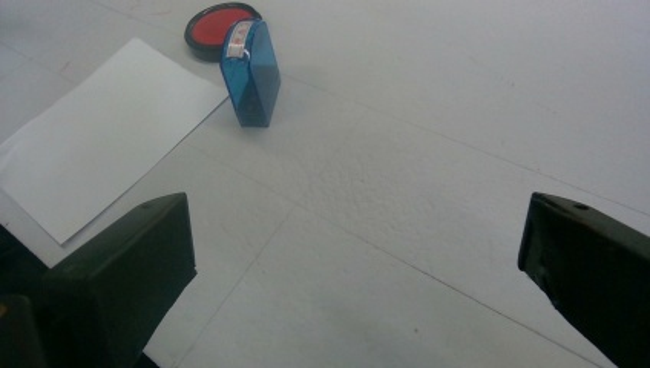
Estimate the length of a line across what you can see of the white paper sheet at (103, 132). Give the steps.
Real span ≈ 15.1 cm
Edge pixels: (20, 204), (181, 67)
Span in the image = √((181 − 20)² + (204 − 67)²) = 211 px
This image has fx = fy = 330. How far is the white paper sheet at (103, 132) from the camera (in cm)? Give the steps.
Distance from the camera = focal length × real span / span in the image = 330 × 15.1 / 211 = 23.6 cm
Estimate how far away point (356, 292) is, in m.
0.173
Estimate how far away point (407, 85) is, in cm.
25.1
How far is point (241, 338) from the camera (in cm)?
16.5
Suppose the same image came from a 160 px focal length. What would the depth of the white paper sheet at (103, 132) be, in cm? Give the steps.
Distance from the camera = focal length × real span / span in the image = 160 × 15.1 / 211 = 11.5 cm
